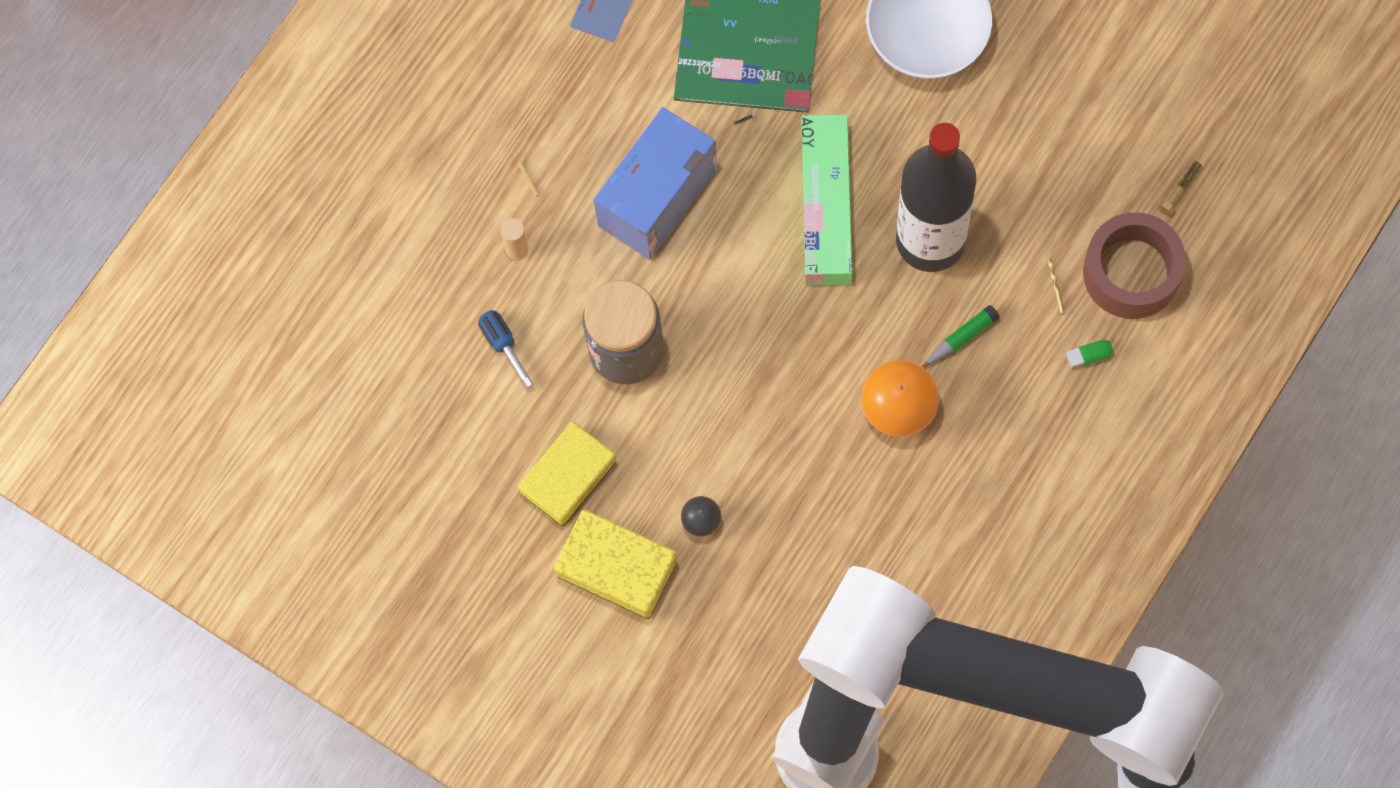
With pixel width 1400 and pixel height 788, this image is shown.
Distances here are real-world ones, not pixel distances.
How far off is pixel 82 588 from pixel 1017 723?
135.0 centimetres

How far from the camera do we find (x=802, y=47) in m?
3.274

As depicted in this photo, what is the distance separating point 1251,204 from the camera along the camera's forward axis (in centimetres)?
321.8

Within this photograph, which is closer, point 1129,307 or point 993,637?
point 993,637

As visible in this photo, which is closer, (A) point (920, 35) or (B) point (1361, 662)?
(A) point (920, 35)

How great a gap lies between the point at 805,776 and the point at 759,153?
0.708m

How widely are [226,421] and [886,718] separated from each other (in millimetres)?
771

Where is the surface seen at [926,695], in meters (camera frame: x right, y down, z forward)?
(0.234, 0.312, 3.075)

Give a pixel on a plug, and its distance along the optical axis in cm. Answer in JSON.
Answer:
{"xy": [1090, 353], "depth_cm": 315.7}

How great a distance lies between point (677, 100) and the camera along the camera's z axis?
3271 millimetres

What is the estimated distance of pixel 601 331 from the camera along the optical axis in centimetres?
306.6

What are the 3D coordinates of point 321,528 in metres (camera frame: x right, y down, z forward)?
(-0.400, 0.142, 3.145)

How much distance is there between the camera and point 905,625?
2.399m

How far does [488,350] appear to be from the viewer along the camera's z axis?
3196 mm

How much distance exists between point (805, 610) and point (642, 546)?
18.4 centimetres

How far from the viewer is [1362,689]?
3.728 m

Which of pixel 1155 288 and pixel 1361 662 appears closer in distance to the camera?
pixel 1155 288

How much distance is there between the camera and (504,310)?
3208 millimetres
